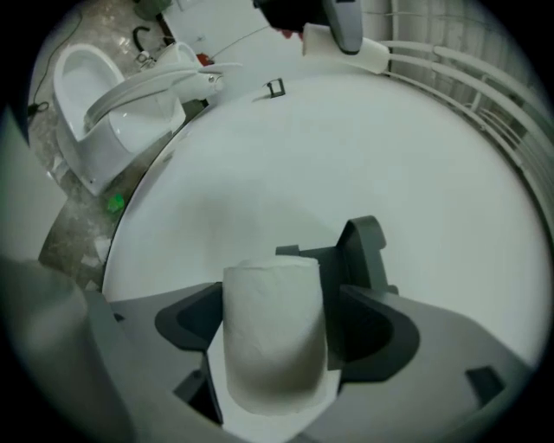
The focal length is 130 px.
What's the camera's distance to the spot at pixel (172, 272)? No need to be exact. around 23 cm
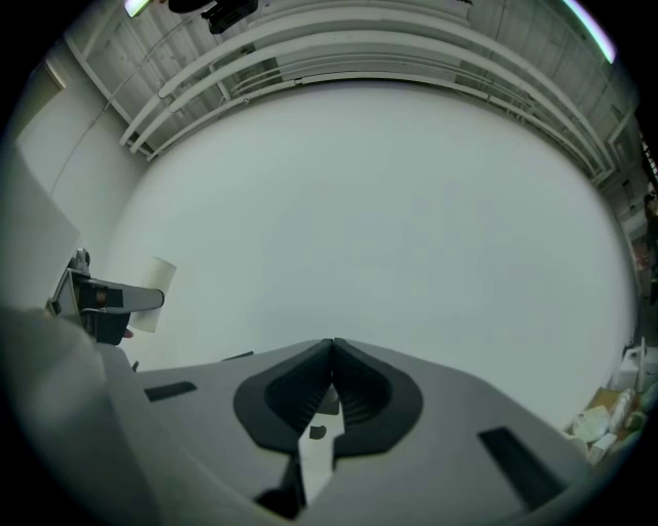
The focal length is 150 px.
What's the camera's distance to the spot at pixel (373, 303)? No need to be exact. around 26 cm
